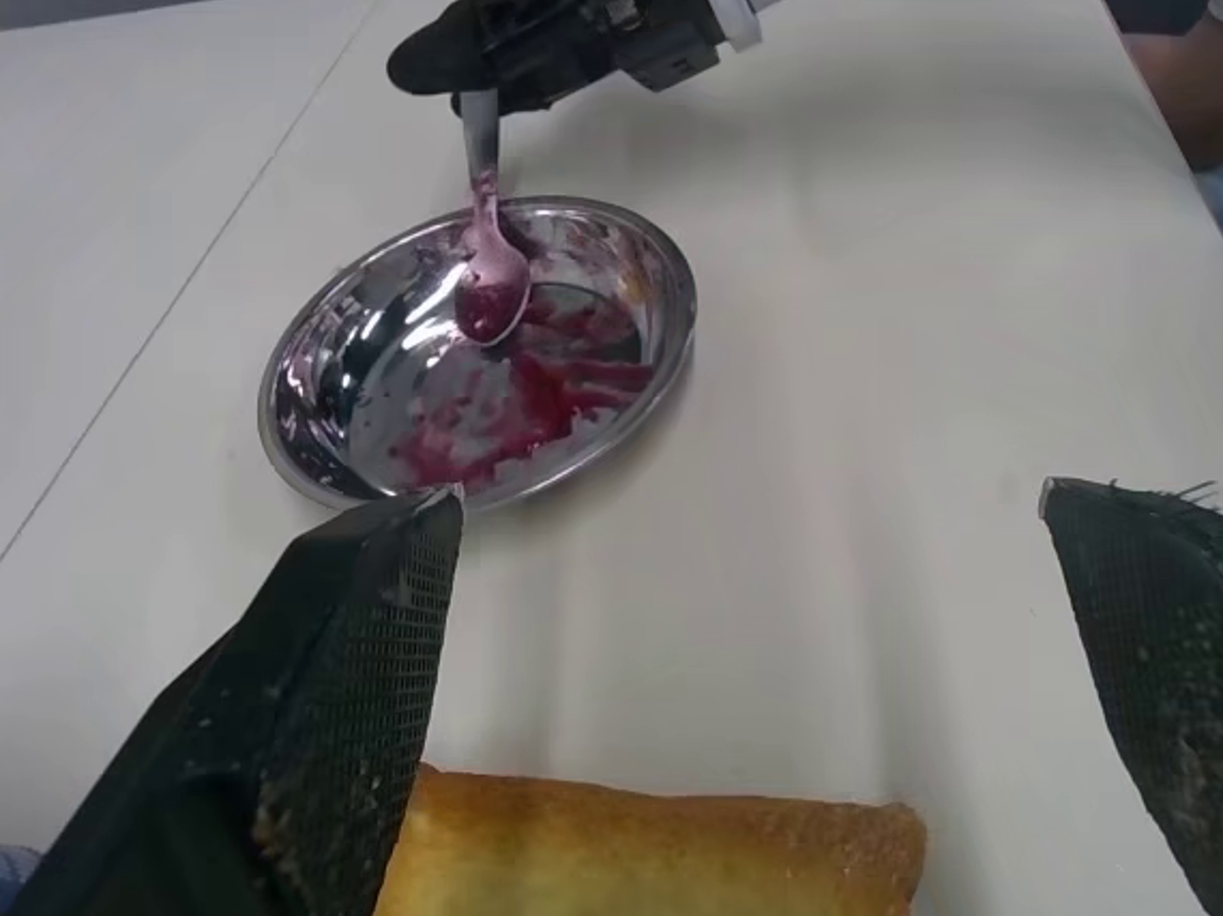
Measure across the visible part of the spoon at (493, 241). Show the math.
Physical span ≈ 8.7 cm
Endpoints: (493, 91), (493, 344)
Span in the image = 344 - 91 = 253 px
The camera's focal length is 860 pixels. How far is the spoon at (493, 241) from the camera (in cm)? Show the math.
Distance from the camera = focal length * physical span / span in the image = 860 * 8.7 / 253 = 29.6 cm
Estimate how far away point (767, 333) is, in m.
0.275
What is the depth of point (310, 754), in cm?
6.2
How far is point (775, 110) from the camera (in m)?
0.355
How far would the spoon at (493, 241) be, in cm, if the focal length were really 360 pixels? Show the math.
Distance from the camera = focal length * physical span / span in the image = 360 * 8.7 / 253 = 12.4 cm
